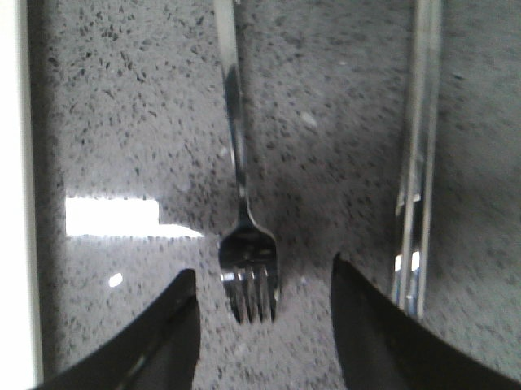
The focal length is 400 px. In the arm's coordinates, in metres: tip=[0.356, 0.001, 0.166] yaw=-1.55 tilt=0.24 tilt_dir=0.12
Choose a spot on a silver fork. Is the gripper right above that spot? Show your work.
Silver fork: pixel (244, 244)
Where the gripper would land: (269, 247)
Gap right in the picture ≈ -0.011 m
Gap up in the picture ≈ 0.001 m
Picture right, in the arm's axes = (cos(yaw), sin(yaw)) = (cos(-1.55), sin(-1.55)) = (0.021, -1.000)
Picture up, in the arm's axes = (-sin(yaw), cos(yaw)) = (1.000, 0.021)
Move = gap right · picture right + gap up · picture up = -0.011 · (0.021, -1.000) + 0.001 · (1.000, 0.021) = (0.001, 0.011) m
New position = tip + move = (0.356, 0.001) + (0.001, 0.011) = (0.357, 0.012) m
Distance to move = √(0.001² + 0.011²) = 0.011 m
Lined up (within 0.02 m)? 0.011 < 0.02, so yes
